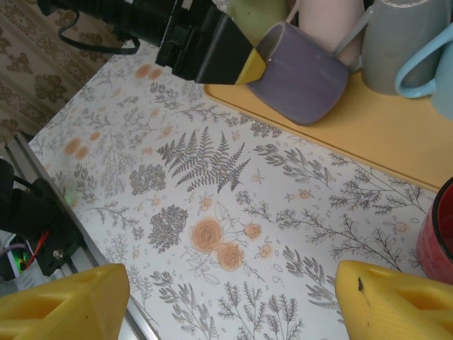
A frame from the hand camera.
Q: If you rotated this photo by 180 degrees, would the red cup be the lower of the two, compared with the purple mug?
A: no
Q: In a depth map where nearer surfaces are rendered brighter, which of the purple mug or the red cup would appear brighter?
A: the red cup
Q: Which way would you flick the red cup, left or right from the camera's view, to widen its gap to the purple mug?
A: right
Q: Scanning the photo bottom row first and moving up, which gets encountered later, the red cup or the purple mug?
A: the purple mug
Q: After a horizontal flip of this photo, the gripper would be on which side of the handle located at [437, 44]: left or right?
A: right
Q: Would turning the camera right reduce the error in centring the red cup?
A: yes
